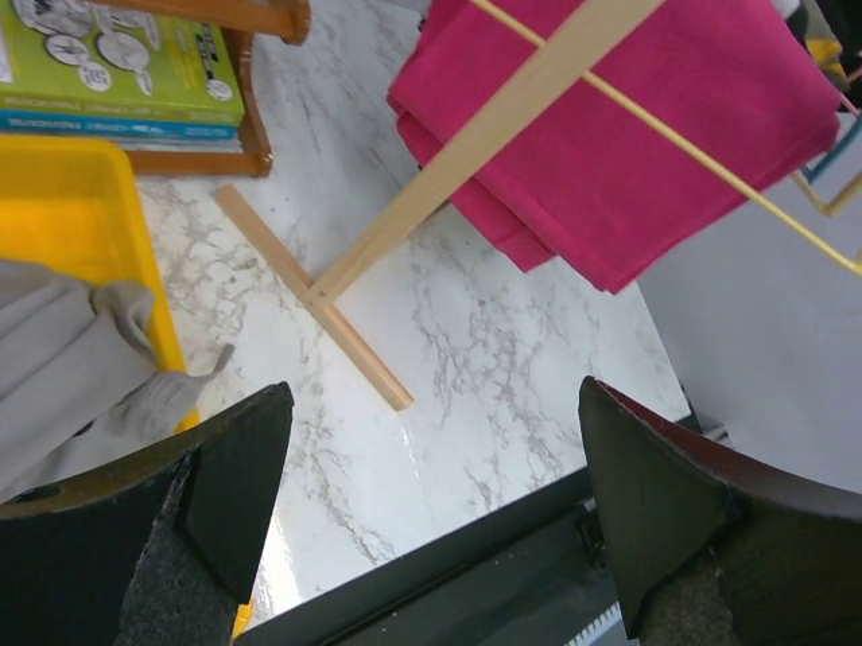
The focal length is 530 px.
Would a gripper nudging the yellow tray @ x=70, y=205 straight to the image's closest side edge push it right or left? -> left
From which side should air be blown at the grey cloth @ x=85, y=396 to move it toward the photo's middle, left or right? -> left
